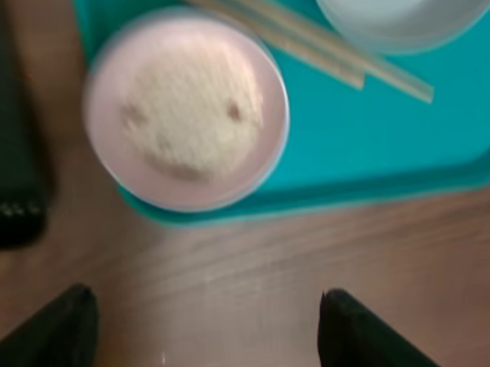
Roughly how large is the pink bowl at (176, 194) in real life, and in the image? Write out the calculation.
Actual span: about 12.3 cm
Edges: (95, 65), (278, 156)
Apparent span = sqrt((278 - 95)^2 + (156 - 65)^2) = 204 px
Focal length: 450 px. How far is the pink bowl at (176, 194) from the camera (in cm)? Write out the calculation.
Depth = focal length * actual span / apparent span = 450 * 12.3 / 204 = 27.1 cm
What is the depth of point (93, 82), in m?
0.258
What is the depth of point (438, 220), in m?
0.360
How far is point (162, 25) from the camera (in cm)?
25.2
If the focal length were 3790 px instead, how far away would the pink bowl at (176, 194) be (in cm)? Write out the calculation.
Depth = focal length * actual span / apparent span = 3790 * 12.3 / 204 = 228.5 cm
